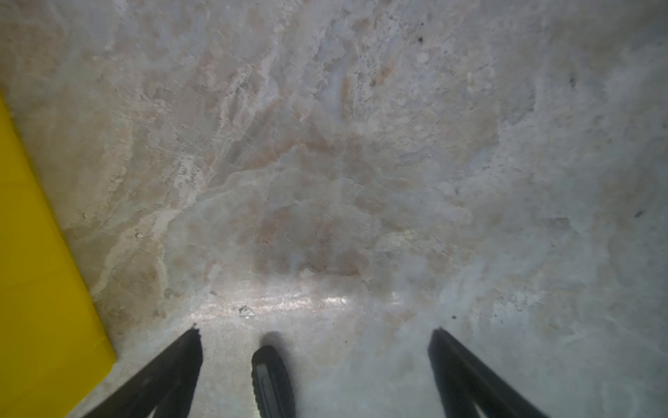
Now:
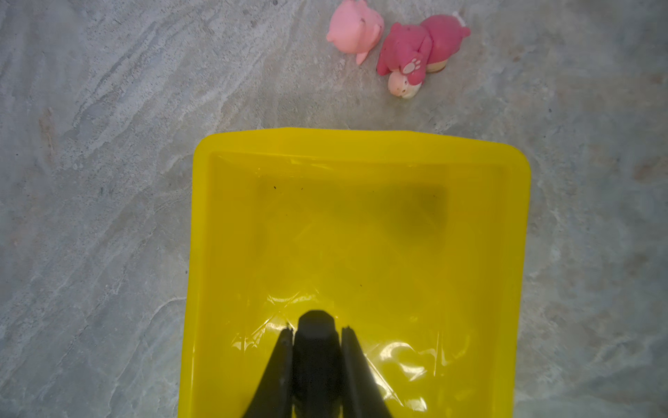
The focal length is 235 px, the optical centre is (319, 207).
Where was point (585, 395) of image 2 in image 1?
[219, 180]
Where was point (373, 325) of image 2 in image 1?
out of view
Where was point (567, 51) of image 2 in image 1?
out of view
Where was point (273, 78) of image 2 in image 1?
out of view
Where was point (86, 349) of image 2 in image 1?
out of view
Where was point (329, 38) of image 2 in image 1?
out of view
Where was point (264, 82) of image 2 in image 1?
out of view
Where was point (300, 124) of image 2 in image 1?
out of view
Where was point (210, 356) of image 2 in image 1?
out of view
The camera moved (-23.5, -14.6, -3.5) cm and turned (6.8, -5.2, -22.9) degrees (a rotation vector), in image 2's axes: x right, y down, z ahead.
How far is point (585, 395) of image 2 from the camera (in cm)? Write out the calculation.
Match in image 1: (219, 180)
Lens distortion: small, but non-square pixels can throw off triangulation
Depth ≈ 17.4 cm
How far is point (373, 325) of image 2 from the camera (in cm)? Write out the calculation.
Match in image 1: out of view, so can't triangulate
Depth ≈ 19.3 cm
